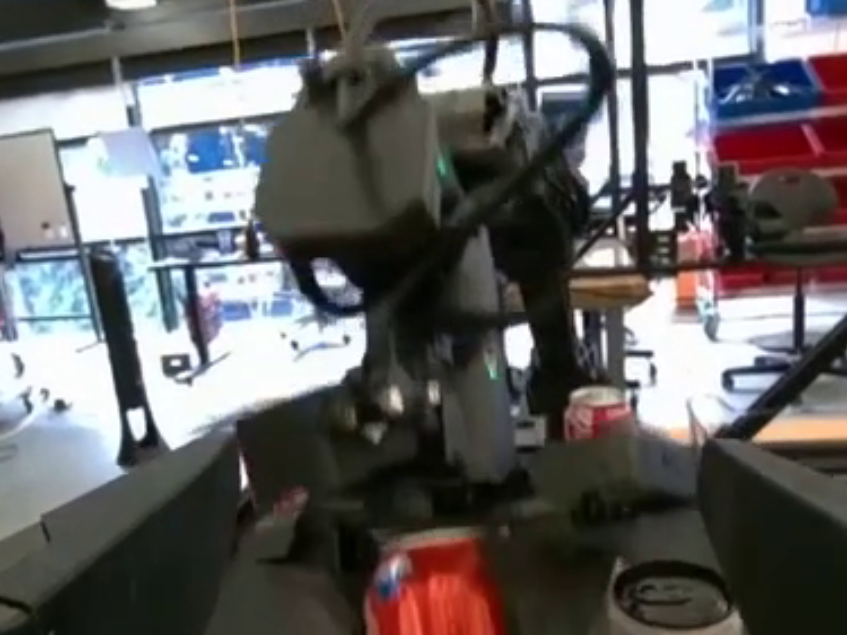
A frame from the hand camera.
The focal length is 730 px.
Distance from the end of the fingers to the silver can at (x=674, y=624), please. Tell me briefly.
Measured from the fingertips, the silver can at (x=674, y=624) is 0.252 metres away.
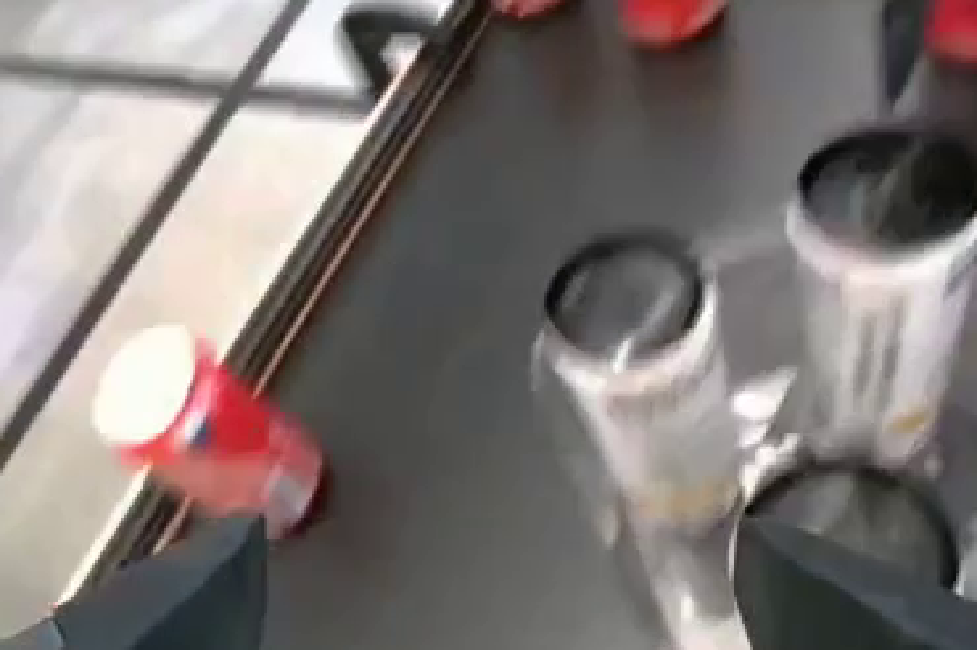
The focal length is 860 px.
Distance from the end of the fingers to the silver can at (x=888, y=212), please. Tell me briefly.
Measured from the fingertips, the silver can at (x=888, y=212) is 0.216 metres away.
